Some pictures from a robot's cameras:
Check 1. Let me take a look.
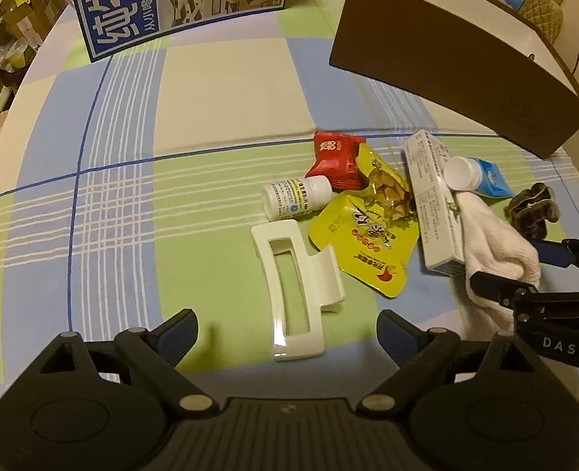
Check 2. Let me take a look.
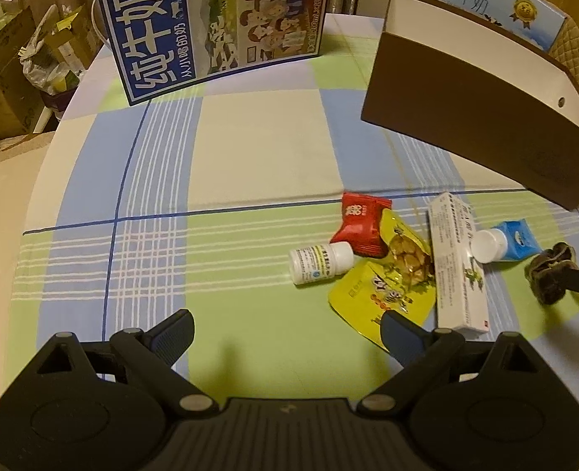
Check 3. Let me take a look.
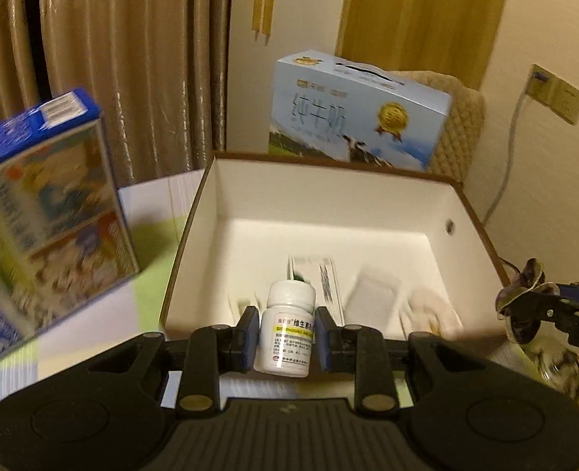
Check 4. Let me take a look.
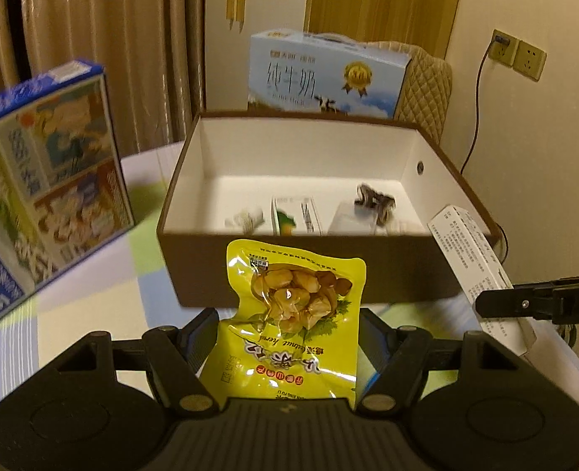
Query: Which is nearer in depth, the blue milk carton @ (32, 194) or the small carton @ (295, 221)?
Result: the blue milk carton
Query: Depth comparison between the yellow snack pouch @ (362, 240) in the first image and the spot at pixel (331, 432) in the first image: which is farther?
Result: the yellow snack pouch @ (362, 240) in the first image
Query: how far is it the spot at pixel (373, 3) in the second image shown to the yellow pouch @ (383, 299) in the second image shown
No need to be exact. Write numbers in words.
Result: one thousand two hundred ninety-six millimetres
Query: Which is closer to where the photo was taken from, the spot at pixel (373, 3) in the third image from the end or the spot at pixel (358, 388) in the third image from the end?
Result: the spot at pixel (358, 388) in the third image from the end
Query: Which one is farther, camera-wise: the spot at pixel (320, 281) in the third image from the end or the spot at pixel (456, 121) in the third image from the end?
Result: the spot at pixel (456, 121) in the third image from the end
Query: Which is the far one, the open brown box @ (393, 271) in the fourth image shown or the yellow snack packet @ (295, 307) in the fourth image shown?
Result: the open brown box
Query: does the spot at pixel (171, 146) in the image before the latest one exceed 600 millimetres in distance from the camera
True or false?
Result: true
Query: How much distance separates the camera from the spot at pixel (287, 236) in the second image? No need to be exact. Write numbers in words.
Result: two hundred sixty-seven millimetres
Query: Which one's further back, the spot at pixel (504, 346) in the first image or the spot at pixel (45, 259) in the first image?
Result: the spot at pixel (45, 259) in the first image
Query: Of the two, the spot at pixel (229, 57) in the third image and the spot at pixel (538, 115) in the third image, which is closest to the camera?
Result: the spot at pixel (538, 115) in the third image
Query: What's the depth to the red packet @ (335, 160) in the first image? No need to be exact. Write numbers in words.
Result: two hundred thirty-nine millimetres
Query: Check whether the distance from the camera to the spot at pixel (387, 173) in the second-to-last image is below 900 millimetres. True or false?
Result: true
